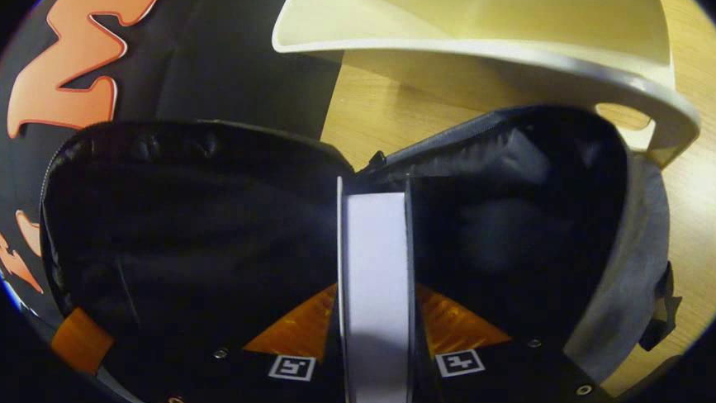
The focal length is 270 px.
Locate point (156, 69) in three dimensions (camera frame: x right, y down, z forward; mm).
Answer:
(-299, -206, 253)

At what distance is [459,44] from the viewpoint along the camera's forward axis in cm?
6.8

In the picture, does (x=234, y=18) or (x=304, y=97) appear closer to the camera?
(x=234, y=18)

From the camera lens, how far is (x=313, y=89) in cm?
42.2

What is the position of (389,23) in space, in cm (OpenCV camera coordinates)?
(2.4, -15.9, 16.4)

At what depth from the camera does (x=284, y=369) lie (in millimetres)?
67

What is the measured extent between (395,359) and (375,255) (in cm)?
6.3

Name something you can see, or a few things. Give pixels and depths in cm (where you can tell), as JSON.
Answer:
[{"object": "wooden table", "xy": [701, 204]}, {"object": "book", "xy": [375, 303], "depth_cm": 12.0}, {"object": "schoolbag", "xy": [495, 204]}]

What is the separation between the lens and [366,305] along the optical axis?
0.392 feet

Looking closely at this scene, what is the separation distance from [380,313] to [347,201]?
6.5 centimetres

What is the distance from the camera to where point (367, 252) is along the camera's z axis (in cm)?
12.7

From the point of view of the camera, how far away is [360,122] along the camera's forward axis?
0.396 m

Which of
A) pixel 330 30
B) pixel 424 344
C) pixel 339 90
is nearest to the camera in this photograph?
pixel 424 344

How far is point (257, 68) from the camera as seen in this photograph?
34.4 cm

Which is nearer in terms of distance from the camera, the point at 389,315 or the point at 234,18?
the point at 389,315

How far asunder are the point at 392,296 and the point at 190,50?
42.8 cm

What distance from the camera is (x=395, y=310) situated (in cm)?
11.8

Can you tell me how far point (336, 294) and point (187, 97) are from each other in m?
0.370
